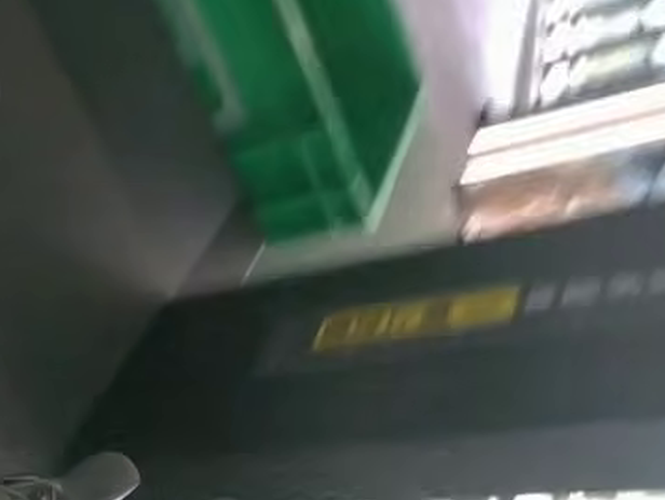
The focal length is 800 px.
The camera sees pixel (542, 493) at a depth of 29.0 cm.
Of the two, pixel (628, 284) and pixel (619, 111), the one nearest the camera is pixel (628, 284).
The range from the camera to pixel (352, 334) is 36.9 cm.
In terms of distance to the camera, between pixel (110, 325) and pixel (583, 135) the larger belongs to pixel (583, 135).
The depth at pixel (17, 2) is 41.0 cm.
The straight-line distance between pixel (628, 284) and pixel (542, 493) is 9.2 cm.
